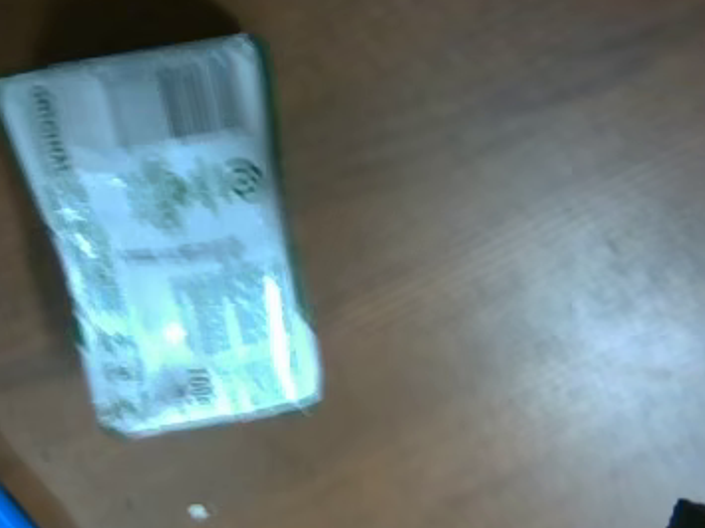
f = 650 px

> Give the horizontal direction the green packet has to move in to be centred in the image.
Right
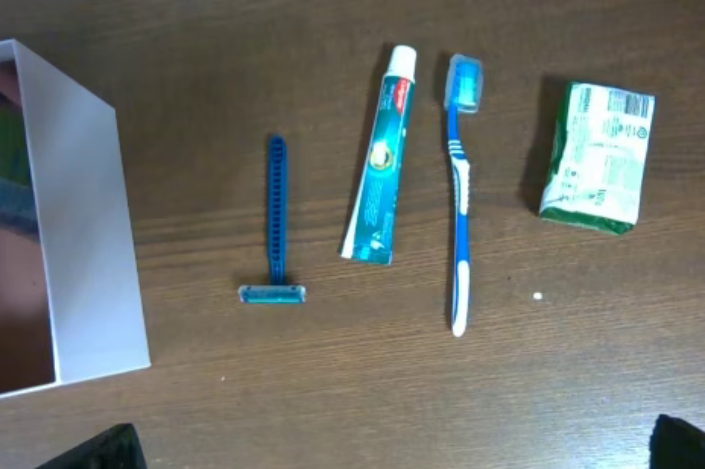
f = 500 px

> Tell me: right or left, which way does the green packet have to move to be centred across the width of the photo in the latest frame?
Left
